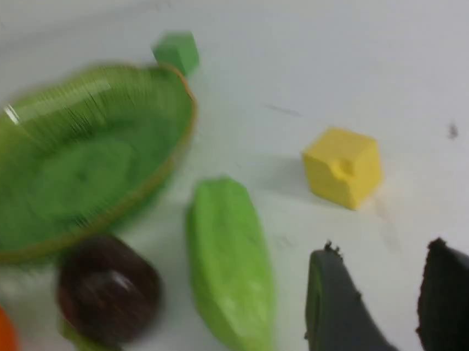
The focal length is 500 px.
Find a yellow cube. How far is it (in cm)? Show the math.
Position in the image: (343, 158)
Edges: (304, 151), (380, 181)
Size in the image = √((380 − 304)² + (181 − 151)²) = 82 px
Actual size ≈ 5.6 cm
Distance from the camera = focal length × actual size ÷ size in the image = 500 × 5.6 ÷ 82 = 34.1 cm
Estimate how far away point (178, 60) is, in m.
0.529
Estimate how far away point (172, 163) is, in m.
0.368
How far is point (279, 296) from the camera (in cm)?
29.5
